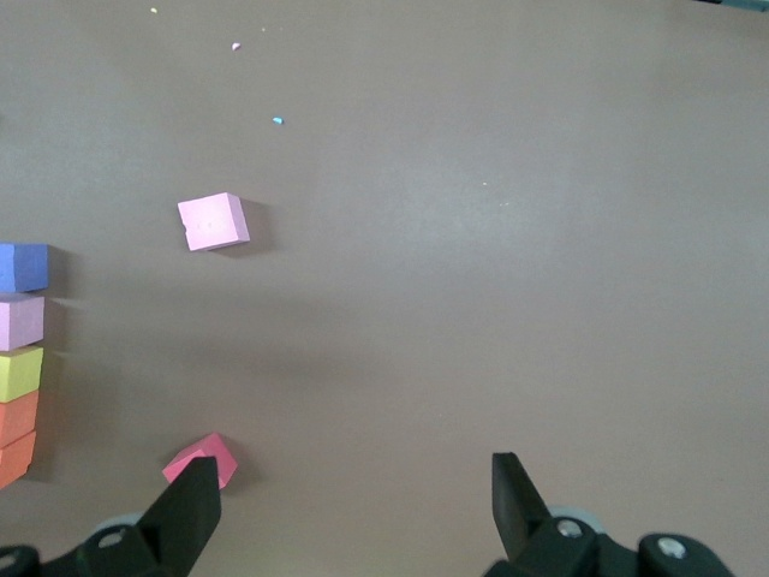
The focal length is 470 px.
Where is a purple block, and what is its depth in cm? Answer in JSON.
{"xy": [19, 309], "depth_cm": 58.3}
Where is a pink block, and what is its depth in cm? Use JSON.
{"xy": [212, 219], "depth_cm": 56.6}
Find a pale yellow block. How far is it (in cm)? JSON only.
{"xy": [19, 366], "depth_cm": 59.6}
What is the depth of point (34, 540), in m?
0.664
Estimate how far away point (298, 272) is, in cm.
63.4
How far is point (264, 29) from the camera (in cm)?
60.0
